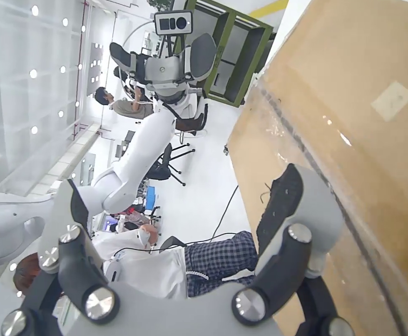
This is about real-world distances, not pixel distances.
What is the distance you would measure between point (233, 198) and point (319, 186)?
168.9 centimetres

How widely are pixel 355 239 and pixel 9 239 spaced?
533 millimetres

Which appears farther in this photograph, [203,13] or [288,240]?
[203,13]

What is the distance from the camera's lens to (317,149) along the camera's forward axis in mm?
176

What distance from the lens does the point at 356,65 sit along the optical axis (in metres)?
0.152

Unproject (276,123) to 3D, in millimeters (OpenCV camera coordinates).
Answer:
(82, -51, 234)

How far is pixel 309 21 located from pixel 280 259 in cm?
24.2

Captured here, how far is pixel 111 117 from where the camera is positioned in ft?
17.425

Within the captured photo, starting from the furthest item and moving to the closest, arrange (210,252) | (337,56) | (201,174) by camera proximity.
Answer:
(201,174) > (210,252) > (337,56)

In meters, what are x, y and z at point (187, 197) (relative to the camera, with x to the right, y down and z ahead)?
(-0.272, 0.439, 2.880)

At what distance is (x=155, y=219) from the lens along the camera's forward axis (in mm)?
4161

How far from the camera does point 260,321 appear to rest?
2.07 inches

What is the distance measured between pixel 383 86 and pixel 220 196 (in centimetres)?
185.3

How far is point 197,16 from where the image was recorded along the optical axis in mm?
1512

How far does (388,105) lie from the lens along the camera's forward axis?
12.8cm

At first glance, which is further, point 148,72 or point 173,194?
point 173,194

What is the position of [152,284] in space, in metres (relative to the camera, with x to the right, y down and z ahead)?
(-0.224, 0.500, 0.818)

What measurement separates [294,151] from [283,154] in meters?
0.016

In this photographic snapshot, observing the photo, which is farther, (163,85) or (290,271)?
(163,85)

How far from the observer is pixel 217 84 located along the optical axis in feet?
6.564

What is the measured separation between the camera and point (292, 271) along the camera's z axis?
0.214 feet

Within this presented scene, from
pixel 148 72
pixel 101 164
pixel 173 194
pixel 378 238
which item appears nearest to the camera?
pixel 378 238

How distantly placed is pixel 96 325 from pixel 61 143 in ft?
20.986
